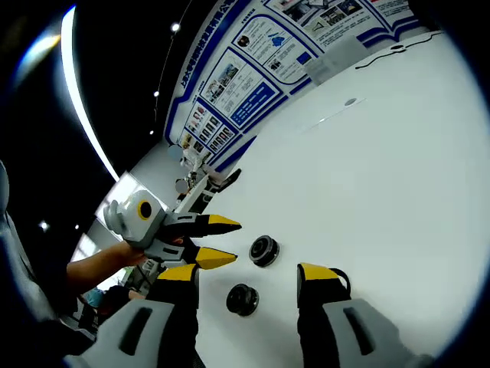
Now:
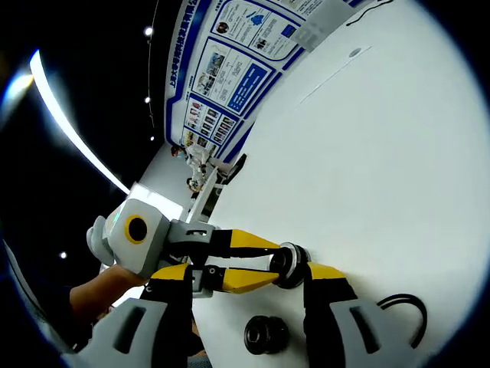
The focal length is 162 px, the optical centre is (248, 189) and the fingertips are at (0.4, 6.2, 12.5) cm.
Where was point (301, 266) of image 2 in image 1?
[271, 254]
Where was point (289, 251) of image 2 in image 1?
[266, 241]
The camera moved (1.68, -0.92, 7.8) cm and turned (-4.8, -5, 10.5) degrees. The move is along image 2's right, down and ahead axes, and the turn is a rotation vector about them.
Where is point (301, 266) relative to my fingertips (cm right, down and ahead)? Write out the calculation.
Same point in image 1: (271, 254)
Lens distortion: too large to triangulate
Depth ≈ 11.9 cm
Right of the camera ≈ 4.5 cm
Down from the camera ≈ 6.3 cm
Offset = (right, down, depth) − fingertips = (4.5, 6.3, 11.9) − (0.4, 6.2, 12.5) = (4.1, 0.1, -0.6) cm
Between the fingers? maybe
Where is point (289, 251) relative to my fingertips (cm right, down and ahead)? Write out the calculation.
Same point in image 1: (266, 241)
Lens distortion: small
With the camera's turn undone = (266, 241) rotated by (4.8, 5, -10.5) degrees = (288, 222)
Shift in y = 222 − 251 = -29 px
Pixels from centre = 222 − 189 = 33 px
Depth = (focal length × move down − pixels from centre × move ahead) ÷ shift = (162 × (-0.92) − 33 × 7.8) ÷ (-29) = (-149.04 − 257.4) ÷ (-29) = -406.44 ÷ (-29) = 14.0 cm
Right of the camera ≈ 3.9 cm
Down from the camera ≈ 5.7 cm
Offset = (right, down, depth) − fingertips = (3.9, 5.7, 14.0) − (0.4, 6.2, 12.5) = (3.5, -0.5, 1.5) cm
Between the fingers? maybe
